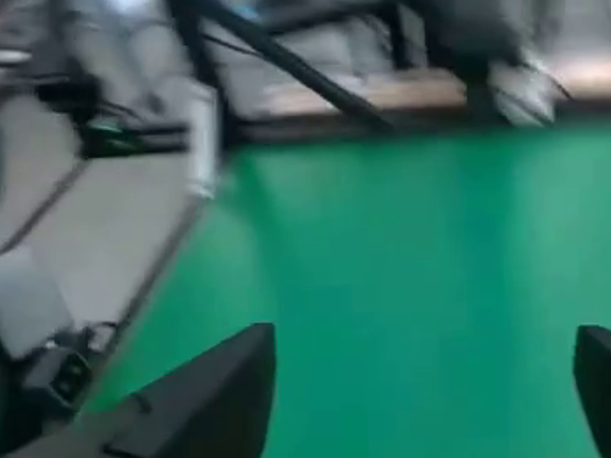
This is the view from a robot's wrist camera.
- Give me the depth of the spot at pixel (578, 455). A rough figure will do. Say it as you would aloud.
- Thirty-eight centimetres.
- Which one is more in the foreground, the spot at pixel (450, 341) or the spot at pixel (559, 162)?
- The spot at pixel (450, 341).
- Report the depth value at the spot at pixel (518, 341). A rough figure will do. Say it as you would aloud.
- Forty-eight centimetres.
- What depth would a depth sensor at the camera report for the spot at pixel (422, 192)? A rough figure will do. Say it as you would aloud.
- Sixty-seven centimetres.
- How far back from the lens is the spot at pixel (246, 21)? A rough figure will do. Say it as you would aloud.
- Seventy-four centimetres.
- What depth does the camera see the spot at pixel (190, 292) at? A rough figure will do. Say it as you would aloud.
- Sixty-five centimetres.
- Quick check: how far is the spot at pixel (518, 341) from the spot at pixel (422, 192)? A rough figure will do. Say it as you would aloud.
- Twenty-five centimetres.
